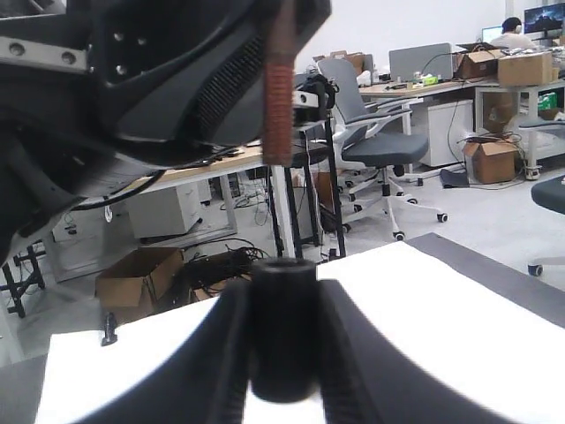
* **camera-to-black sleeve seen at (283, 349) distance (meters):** 0.10
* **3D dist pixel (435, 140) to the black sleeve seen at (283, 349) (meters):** 3.51
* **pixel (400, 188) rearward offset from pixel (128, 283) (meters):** 0.89
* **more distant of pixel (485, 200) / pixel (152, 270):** pixel (485, 200)
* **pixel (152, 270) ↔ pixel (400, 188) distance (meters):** 1.69
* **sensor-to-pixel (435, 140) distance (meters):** 3.38
